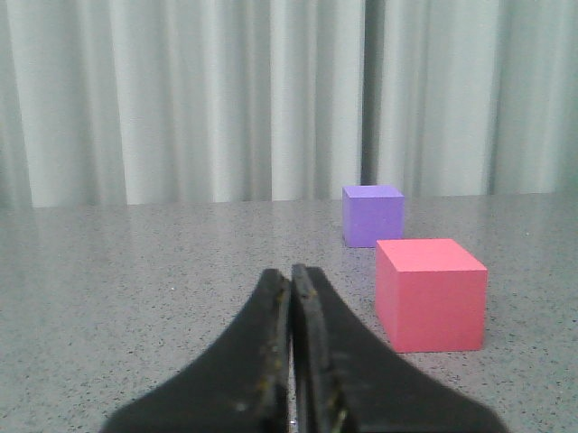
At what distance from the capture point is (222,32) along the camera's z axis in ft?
2.153

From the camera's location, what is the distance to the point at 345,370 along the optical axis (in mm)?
65

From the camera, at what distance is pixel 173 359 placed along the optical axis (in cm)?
30.2

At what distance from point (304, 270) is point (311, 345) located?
32mm

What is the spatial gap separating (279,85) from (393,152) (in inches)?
8.34

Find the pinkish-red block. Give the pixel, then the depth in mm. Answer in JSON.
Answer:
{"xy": [431, 292], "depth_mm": 295}

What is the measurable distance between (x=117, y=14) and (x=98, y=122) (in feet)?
0.540

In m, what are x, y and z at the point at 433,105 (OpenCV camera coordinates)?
(0.234, -0.148, 0.727)

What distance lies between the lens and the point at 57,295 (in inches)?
15.77

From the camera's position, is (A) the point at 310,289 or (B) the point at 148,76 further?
(B) the point at 148,76

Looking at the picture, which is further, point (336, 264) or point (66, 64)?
point (66, 64)

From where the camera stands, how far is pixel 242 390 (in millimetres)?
59

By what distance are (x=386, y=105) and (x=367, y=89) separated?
40mm

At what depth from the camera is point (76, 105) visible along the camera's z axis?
2.267 feet

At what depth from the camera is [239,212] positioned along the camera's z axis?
65.5cm

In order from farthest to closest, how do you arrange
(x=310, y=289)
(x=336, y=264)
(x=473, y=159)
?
(x=473, y=159), (x=336, y=264), (x=310, y=289)

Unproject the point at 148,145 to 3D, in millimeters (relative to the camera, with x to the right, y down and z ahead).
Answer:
(-221, -80, 696)

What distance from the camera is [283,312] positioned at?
9.2cm

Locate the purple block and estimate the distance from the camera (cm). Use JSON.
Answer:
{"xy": [372, 216], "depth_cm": 49.5}
